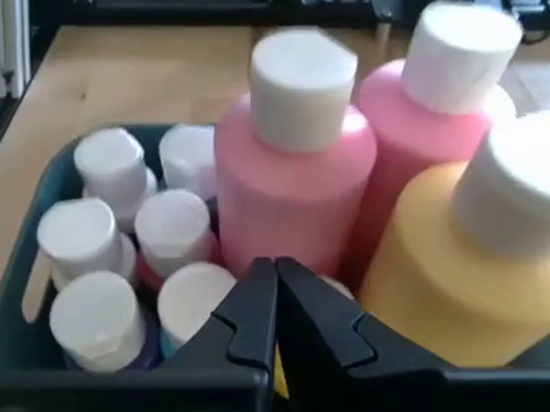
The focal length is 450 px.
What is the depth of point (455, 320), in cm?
11.0
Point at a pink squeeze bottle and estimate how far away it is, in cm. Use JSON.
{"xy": [294, 142], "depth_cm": 12.1}
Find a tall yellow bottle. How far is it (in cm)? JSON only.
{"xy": [484, 272], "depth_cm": 10.4}
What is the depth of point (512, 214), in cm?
9.4
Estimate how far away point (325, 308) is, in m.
0.08
